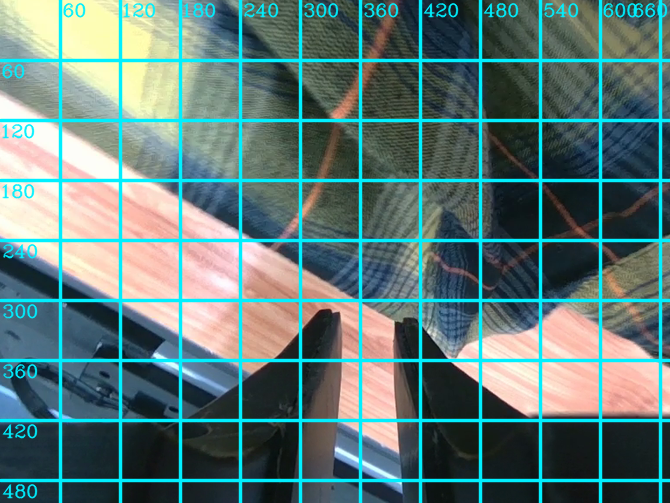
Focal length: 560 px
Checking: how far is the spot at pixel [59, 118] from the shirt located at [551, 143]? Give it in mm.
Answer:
Approximately 160 mm
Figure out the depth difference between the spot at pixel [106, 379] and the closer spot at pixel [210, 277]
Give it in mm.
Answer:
Approximately 78 mm
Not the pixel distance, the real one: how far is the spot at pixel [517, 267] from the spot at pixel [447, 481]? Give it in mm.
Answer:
Approximately 146 mm
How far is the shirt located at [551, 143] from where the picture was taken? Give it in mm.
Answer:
Approximately 159 mm
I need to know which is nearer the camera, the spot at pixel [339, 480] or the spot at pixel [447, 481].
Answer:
The spot at pixel [447, 481]
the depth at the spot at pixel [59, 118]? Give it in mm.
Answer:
Approximately 194 mm
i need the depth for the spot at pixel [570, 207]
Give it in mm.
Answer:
Approximately 171 mm
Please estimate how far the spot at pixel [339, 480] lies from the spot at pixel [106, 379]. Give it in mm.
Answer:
Approximately 146 mm
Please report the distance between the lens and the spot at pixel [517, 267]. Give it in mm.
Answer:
Approximately 187 mm
